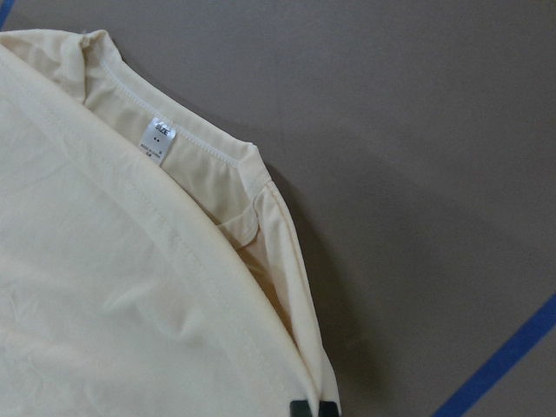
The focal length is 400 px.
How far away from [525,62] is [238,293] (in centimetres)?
17.3

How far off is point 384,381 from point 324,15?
20.0 cm

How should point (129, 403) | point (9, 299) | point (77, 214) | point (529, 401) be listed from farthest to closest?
point (9, 299), point (77, 214), point (129, 403), point (529, 401)

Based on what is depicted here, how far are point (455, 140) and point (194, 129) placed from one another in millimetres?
144

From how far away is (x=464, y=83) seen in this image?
0.650 feet

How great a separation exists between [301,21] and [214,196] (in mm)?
110

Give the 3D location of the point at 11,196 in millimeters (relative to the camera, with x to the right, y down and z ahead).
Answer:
(-190, -7, 285)

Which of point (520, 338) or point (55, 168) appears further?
point (55, 168)

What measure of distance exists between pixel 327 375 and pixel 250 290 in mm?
49

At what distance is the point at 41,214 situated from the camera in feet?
0.899

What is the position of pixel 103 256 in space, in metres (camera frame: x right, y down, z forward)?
(-0.108, 0.031, 0.248)

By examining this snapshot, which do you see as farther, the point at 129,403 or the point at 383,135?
the point at 129,403

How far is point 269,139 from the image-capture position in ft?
0.754

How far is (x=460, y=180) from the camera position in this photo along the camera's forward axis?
19.9 cm

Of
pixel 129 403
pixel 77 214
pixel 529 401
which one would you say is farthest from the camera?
pixel 77 214

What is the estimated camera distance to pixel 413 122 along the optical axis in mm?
205

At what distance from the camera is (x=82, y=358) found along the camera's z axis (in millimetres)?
248

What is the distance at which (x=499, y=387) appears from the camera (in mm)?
195

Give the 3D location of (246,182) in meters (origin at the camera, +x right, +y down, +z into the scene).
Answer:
(-0.018, -0.014, 0.224)

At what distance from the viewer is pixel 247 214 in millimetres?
218

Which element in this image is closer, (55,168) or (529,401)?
(529,401)

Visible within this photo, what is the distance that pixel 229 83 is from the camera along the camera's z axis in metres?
0.237

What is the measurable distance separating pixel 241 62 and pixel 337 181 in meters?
0.090
